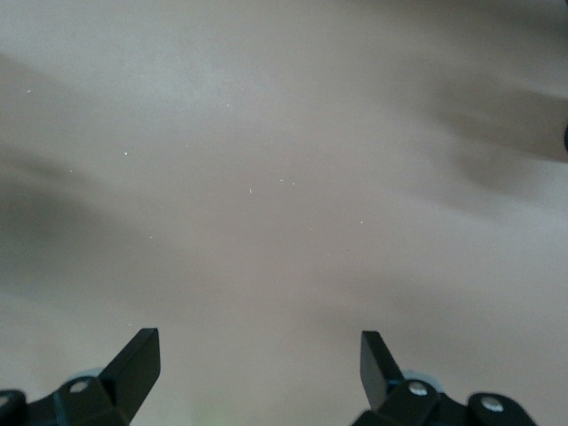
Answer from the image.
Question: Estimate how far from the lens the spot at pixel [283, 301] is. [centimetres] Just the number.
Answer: 60.4

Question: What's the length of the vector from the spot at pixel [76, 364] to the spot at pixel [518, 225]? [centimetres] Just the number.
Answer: 82.8

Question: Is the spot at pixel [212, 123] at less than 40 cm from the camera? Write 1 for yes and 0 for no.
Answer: 0

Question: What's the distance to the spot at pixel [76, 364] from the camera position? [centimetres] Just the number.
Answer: 63.8

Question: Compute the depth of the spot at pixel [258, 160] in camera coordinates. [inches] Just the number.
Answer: 22.4

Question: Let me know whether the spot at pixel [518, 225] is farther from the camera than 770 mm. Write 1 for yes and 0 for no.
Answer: 0

